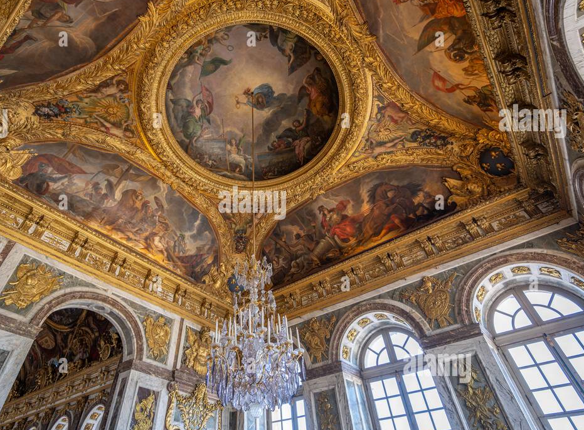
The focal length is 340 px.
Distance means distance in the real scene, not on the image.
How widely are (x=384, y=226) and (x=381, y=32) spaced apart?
4693mm

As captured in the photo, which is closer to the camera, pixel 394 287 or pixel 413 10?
pixel 413 10

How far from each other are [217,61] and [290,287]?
653 centimetres

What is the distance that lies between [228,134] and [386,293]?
5.95 metres

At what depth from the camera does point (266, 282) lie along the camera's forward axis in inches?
274

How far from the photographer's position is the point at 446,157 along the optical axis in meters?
8.66

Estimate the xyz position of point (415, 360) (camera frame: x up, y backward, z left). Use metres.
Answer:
(-3.42, -8.13, -2.83)

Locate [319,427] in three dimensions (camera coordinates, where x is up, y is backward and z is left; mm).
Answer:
(-5023, -7856, -617)

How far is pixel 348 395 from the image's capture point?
8.01 meters

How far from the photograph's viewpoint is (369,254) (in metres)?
9.45

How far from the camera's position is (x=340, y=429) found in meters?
7.60

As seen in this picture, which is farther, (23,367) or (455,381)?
(23,367)

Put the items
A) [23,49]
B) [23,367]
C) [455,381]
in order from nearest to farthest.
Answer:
1. [23,49]
2. [455,381]
3. [23,367]

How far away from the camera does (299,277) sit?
1047cm

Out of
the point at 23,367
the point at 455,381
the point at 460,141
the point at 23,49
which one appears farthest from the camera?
the point at 23,367

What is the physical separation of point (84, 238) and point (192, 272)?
10.8 feet

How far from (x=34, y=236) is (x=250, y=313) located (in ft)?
16.4

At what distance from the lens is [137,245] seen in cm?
864

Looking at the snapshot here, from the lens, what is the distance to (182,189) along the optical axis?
369 inches

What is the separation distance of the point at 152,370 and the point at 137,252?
2.97 metres

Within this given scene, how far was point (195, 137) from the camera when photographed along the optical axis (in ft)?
29.7

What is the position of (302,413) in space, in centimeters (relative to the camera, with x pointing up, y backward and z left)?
(-514, -858, -24)

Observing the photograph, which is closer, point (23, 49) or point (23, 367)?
point (23, 49)
